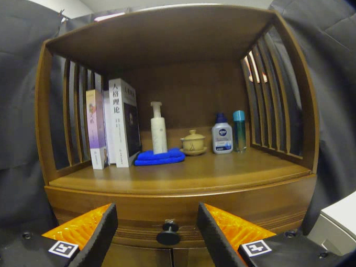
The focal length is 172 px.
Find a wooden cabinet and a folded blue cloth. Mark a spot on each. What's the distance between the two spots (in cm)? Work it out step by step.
Wooden cabinet: pixel (177, 194), depth ≈ 25.3 cm
Folded blue cloth: pixel (160, 157), depth ≈ 45.1 cm
Offset in the image plane ≈ 5.0 cm
Depth offset = 45.1 - 25.3 = 19.8 cm
Distance = sqrt(offset in the image plane^2 + depth offset^2) = sqrt(5.0^2 + 19.8^2) = 20.4 cm
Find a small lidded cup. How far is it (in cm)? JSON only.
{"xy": [193, 143], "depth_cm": 50.5}
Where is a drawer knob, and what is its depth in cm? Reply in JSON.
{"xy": [167, 233], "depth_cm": 20.9}
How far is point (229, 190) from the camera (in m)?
0.239
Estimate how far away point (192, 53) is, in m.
0.486
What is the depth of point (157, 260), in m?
0.245
